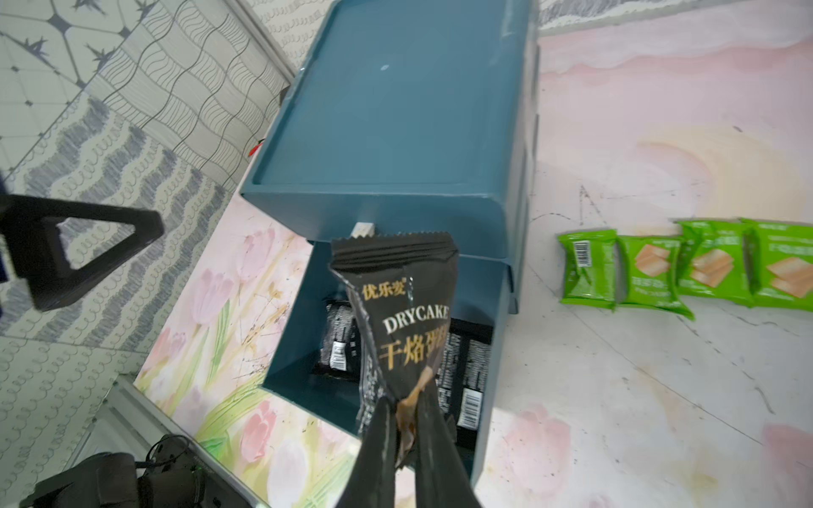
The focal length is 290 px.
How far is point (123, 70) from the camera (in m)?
0.488
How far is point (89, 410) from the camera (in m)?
0.513
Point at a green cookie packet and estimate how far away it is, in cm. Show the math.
Pixel: (588, 246)
Endpoints: (587, 231), (587, 305)
Apparent size = 305 - 231 = 74 px
Actual size ≈ 7.6 cm
Distance from the camera = focal length · actual size / apparent size = 290 · 7.6 / 74 = 29.8 cm
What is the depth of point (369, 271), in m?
0.095
